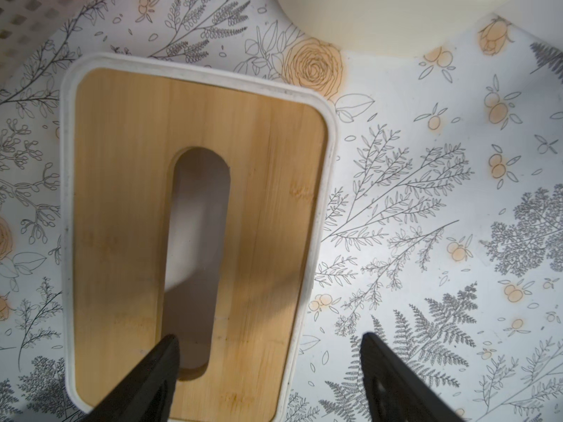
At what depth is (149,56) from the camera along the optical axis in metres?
0.146

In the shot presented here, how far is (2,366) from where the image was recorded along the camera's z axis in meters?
0.183

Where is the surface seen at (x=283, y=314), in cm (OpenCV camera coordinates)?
(0.1, 5.1, 12.5)

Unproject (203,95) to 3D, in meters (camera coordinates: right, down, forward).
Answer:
(-0.034, -0.048, 0.102)

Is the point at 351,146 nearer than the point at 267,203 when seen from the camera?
No

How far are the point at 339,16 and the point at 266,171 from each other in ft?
0.364

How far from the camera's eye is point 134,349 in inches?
4.88

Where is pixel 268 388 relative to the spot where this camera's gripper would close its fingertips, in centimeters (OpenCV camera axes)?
(-0.2, 4.3, 3.8)

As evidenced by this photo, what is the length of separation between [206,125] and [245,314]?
0.090 meters

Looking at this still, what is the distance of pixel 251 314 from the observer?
124mm

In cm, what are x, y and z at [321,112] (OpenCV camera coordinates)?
(1.7, -4.1, 10.5)

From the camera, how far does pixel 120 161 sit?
10.5 cm

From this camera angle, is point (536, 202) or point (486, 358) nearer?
point (536, 202)

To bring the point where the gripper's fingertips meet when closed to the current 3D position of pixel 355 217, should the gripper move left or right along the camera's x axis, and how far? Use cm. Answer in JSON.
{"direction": "right", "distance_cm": 6.0}

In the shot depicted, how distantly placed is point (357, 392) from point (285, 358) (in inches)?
4.81

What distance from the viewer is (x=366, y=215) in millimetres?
177

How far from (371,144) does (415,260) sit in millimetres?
90

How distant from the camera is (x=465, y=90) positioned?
0.540 feet

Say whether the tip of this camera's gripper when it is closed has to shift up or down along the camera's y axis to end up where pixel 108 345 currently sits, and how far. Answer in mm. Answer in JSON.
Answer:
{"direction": "down", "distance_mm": 18}

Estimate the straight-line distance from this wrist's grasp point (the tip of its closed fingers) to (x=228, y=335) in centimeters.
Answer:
4.0

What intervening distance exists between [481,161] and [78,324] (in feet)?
0.880

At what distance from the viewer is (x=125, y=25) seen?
142 millimetres

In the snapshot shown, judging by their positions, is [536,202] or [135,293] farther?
[536,202]

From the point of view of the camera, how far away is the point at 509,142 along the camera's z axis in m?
0.174

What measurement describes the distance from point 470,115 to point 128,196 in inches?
8.49

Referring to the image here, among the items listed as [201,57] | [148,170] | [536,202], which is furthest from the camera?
[536,202]

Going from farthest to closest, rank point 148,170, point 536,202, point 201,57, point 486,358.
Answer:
point 486,358, point 536,202, point 201,57, point 148,170
